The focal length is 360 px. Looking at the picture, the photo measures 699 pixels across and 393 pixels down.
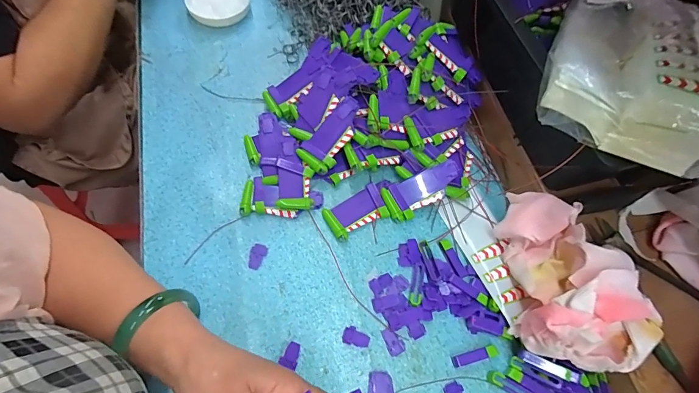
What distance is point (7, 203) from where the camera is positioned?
0.290 meters

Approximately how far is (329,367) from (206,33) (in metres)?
0.476

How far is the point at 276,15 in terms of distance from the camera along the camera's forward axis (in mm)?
551

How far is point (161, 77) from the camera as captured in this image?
0.488 m

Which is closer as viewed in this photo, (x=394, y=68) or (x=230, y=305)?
(x=230, y=305)

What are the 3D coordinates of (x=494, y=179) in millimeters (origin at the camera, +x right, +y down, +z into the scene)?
(181, -20, 458)

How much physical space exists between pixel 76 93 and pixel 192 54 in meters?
0.164

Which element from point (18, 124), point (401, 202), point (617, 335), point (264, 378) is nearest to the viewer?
point (264, 378)

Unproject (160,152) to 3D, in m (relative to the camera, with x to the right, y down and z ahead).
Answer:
(-0.229, -0.053, 0.438)

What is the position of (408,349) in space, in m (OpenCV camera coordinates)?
(0.059, 0.153, 0.363)

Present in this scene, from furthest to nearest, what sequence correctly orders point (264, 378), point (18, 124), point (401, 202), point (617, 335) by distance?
point (18, 124), point (401, 202), point (617, 335), point (264, 378)

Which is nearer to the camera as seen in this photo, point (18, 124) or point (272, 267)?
point (272, 267)

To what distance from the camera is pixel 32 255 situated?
0.274 metres

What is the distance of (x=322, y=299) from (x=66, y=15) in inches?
18.75

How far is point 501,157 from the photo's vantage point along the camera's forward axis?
1.465 ft

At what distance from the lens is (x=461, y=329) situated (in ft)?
1.235

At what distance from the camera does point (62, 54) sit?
1.477 feet

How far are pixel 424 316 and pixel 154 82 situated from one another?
1.471ft

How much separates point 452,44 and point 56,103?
519mm

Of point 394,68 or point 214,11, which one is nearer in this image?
point 394,68

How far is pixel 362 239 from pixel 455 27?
300 millimetres

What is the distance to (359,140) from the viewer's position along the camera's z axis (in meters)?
0.421

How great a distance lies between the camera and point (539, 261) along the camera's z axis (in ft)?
1.215
